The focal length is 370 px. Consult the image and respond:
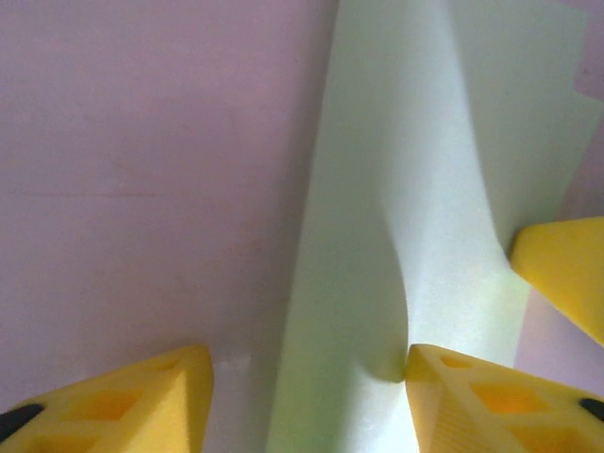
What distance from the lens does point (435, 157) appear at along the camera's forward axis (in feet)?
0.350

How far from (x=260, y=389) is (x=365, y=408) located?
37mm

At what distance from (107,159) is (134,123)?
0.40 inches

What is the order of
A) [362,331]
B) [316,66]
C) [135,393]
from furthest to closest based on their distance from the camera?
[362,331] → [316,66] → [135,393]

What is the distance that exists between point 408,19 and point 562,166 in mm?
72

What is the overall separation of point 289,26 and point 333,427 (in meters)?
0.115

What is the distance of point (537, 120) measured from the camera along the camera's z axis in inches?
4.51

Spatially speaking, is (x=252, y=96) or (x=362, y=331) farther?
(x=362, y=331)

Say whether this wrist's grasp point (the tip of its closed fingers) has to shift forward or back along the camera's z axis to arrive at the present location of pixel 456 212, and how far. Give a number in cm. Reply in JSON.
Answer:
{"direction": "forward", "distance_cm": 1.9}

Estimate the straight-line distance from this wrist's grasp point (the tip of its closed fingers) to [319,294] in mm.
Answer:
19

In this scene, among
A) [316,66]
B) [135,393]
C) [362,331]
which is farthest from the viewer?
[362,331]

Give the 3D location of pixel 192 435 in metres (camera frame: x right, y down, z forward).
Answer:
(-0.024, 0.046, 0.080)

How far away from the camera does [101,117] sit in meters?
0.080

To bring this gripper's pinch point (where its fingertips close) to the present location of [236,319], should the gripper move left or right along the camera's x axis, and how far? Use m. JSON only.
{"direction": "left", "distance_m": 0.019}

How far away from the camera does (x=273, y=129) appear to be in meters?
0.092

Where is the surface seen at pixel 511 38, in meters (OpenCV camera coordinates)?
(0.060, -0.054, 0.106)

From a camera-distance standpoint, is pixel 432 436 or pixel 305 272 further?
pixel 305 272

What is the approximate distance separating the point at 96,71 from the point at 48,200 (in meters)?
0.030

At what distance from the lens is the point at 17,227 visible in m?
0.080

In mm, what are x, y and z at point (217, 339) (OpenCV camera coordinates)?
(-23, 30, 99)

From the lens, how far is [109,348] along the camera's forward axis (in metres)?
0.091

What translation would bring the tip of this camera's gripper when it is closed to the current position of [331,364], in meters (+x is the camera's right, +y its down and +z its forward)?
(0.007, 0.007, 0.018)

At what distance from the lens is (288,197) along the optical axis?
9.6cm

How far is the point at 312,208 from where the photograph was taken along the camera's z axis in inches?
3.90

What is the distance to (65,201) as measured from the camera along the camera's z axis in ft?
0.268

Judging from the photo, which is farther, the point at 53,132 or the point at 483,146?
the point at 483,146

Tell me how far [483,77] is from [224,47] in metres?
0.073
